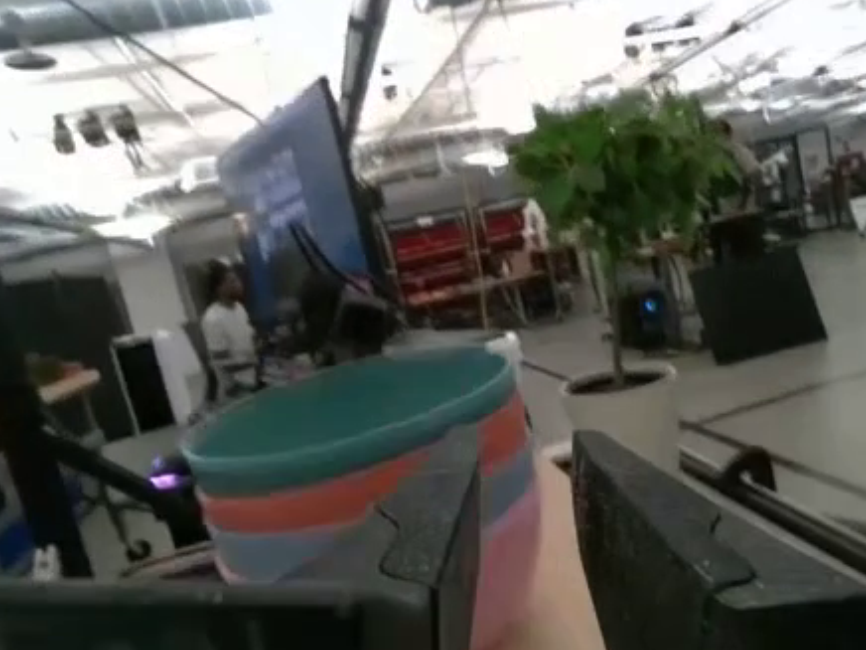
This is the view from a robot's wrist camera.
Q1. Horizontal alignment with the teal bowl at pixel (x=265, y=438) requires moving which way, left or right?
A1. left

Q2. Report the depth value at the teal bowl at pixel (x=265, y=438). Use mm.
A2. ~327mm

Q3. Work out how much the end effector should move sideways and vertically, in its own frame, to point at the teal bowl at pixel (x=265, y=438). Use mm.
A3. left 117mm and down 106mm

